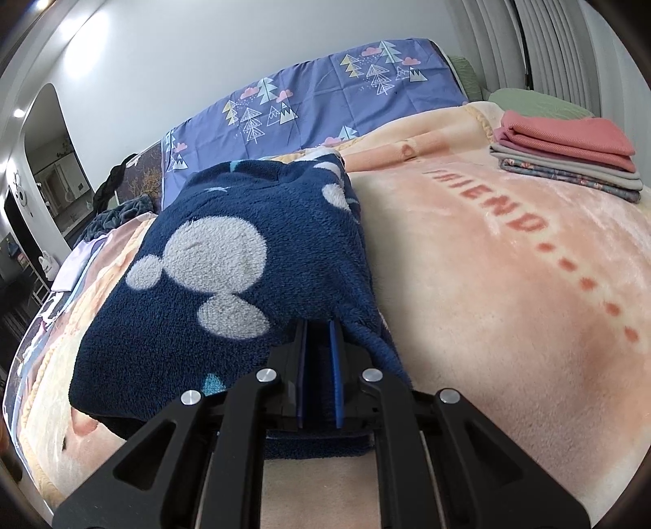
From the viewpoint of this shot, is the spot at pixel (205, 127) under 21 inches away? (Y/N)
N

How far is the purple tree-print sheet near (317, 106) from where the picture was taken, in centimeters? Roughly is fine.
92

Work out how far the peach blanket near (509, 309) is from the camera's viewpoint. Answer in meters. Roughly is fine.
0.11

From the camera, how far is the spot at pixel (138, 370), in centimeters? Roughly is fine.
9

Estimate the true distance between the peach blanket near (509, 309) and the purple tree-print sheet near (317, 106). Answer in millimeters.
1080

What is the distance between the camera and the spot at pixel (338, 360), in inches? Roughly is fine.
4

